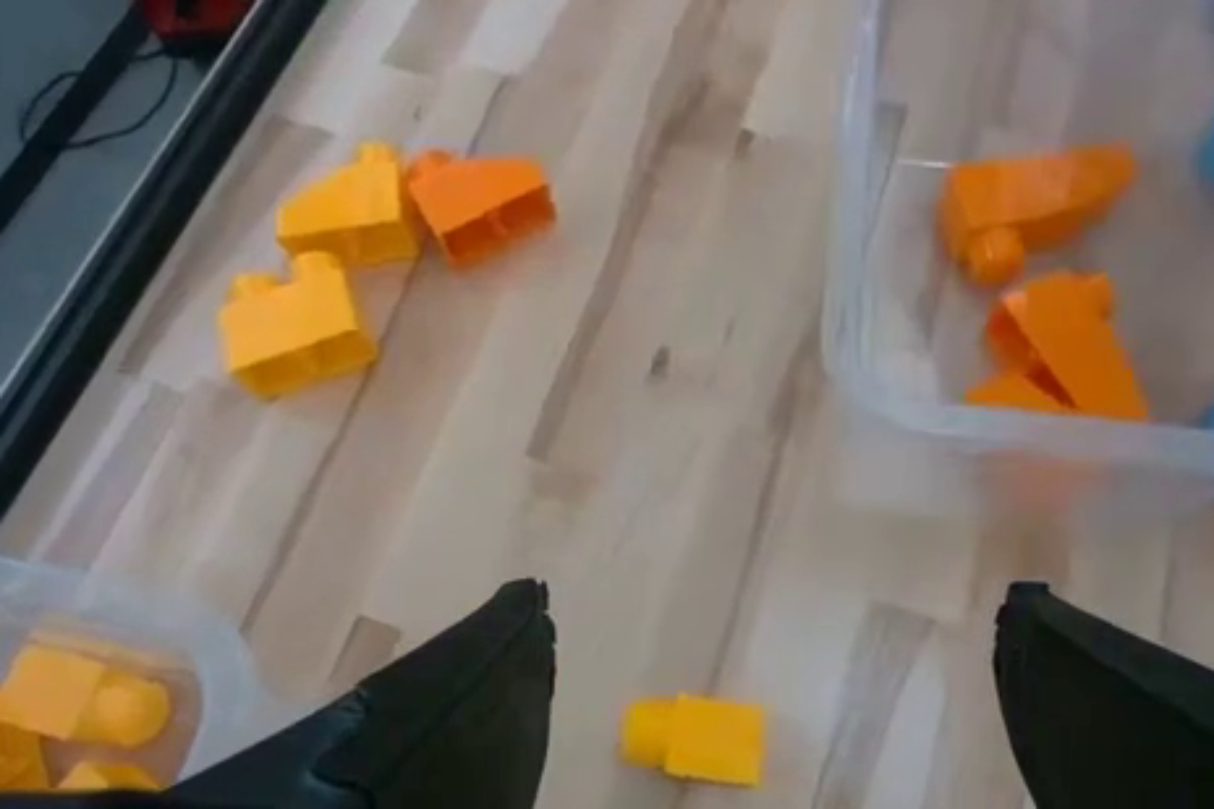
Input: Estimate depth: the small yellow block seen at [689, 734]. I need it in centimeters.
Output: The depth is 34.0 centimeters.
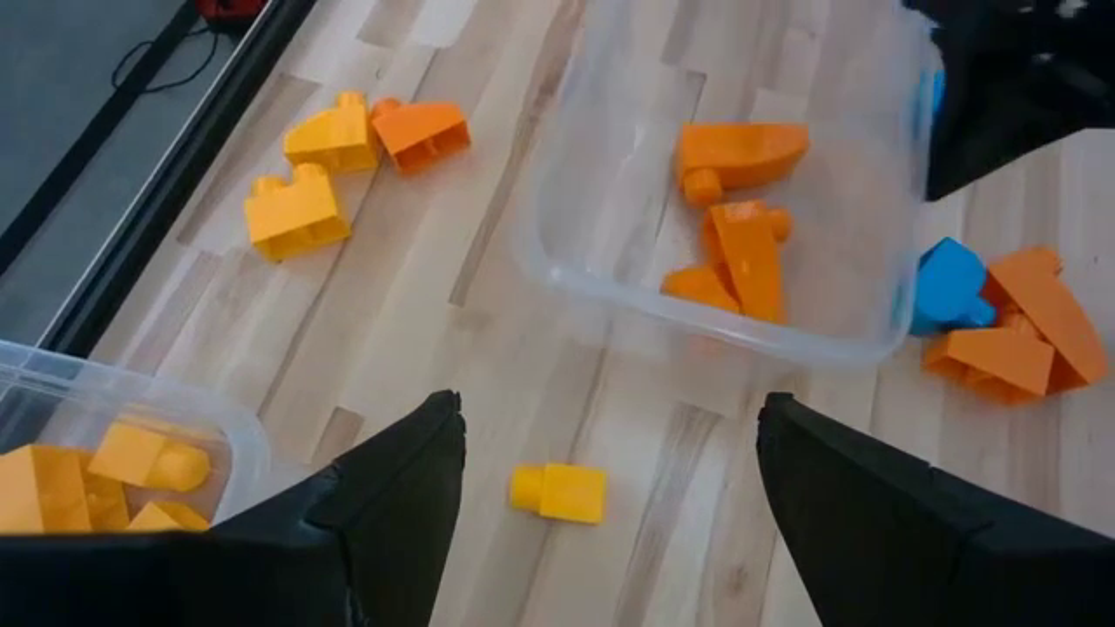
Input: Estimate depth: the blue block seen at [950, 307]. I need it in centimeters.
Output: The depth is 37.6 centimeters.
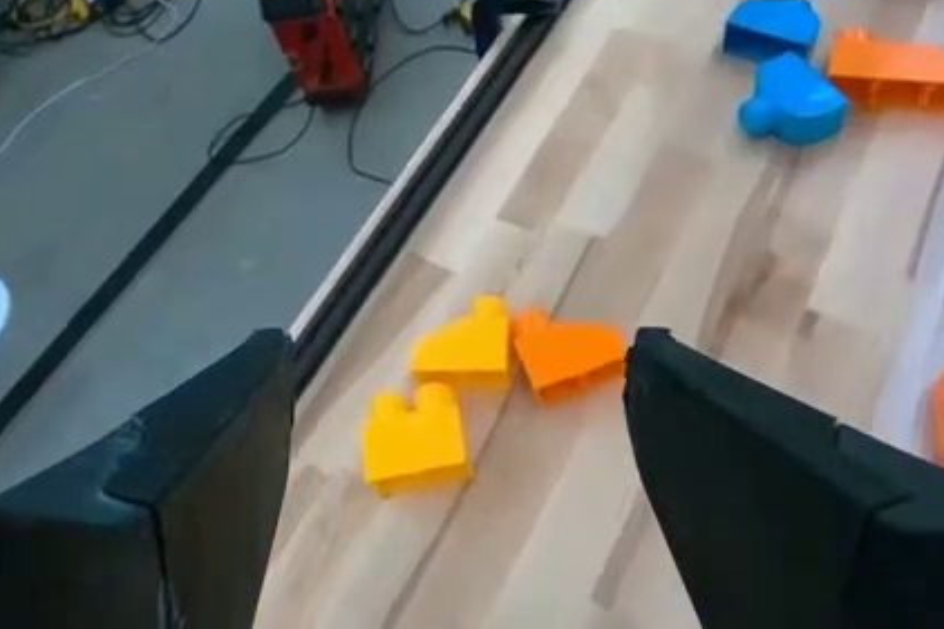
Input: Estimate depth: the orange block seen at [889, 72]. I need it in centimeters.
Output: The depth is 50.3 centimeters.
